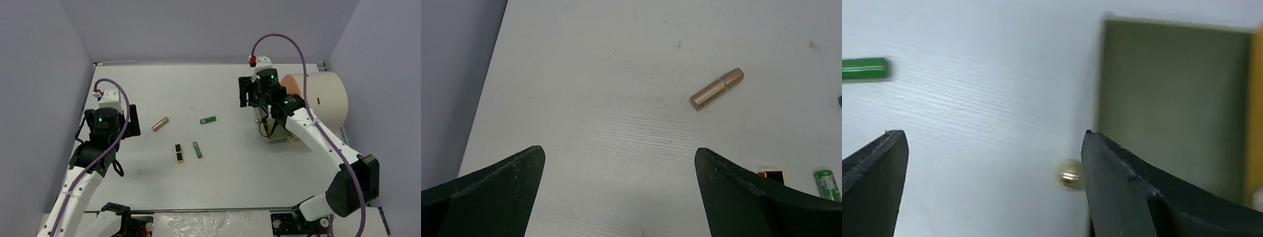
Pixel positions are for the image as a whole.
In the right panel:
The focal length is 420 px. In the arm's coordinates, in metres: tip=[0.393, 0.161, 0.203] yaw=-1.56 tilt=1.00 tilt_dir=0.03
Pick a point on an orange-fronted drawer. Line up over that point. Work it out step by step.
Orange-fronted drawer: at (1176, 93)
Going straight down, the gripper lands at: (1003, 140)
Gap right in the picture ≈ 0.133 m
Gap up in the picture ≈ 0.036 m
Picture right, in the arm's axes = (cos(yaw), sin(yaw)) = (cos(-1.56), sin(-1.56)) = (0.011, -1.000)
Picture up, in the arm's axes = (-sin(yaw), cos(yaw)) = (1.000, 0.011)
Move = gap right × picture right + gap up × picture up = 0.133 × (0.011, -1.000) + 0.036 × (1.000, 0.011) = (0.037, -0.133) m
New position = tip + move = (0.393, 0.161) + (0.037, -0.133) = (0.430, 0.028) m
Length of the move = √(0.037² + (-0.133)²) = 0.138 m
Already lined up (within 0.02 m)? 0.138 ≥ 0.02, so no
